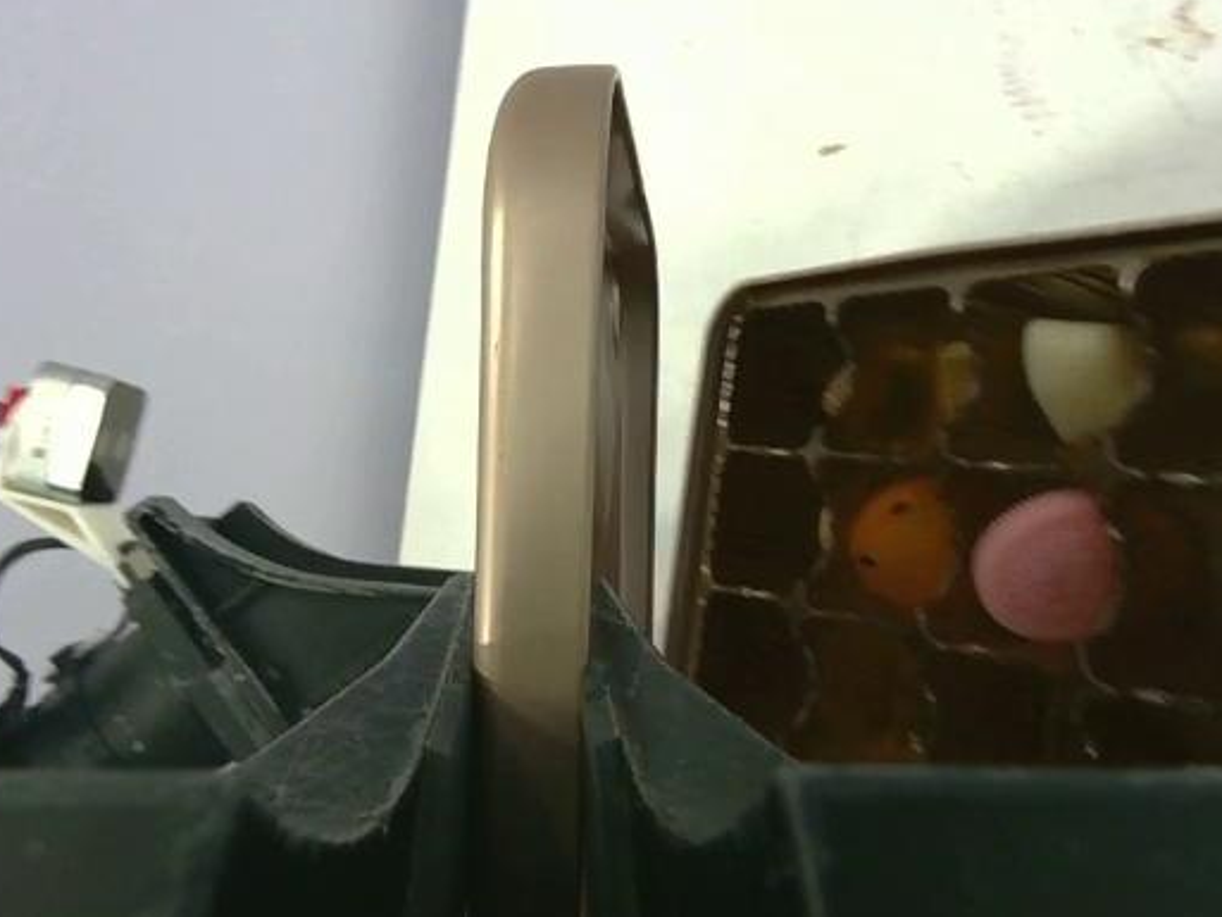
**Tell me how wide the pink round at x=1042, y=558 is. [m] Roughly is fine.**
Close to 0.03 m.

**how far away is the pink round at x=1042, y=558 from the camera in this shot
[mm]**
Approximately 230 mm.

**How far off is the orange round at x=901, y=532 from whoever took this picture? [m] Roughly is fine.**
Roughly 0.27 m from the viewpoint.

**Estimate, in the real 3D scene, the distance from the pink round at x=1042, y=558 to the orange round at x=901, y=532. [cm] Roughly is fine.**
~4 cm

